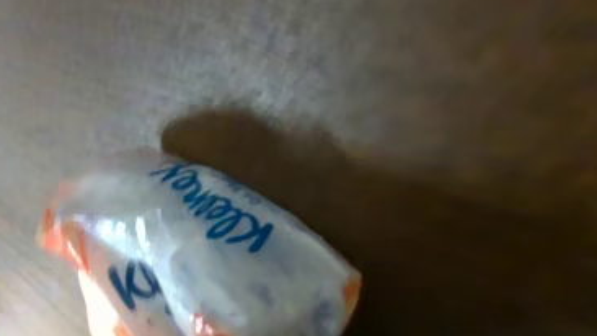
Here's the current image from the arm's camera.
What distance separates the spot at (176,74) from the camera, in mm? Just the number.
88

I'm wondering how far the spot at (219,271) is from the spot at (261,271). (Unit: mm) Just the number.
6

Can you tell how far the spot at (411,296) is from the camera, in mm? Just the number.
76

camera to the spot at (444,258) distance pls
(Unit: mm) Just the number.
70

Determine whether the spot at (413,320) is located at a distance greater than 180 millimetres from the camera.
No

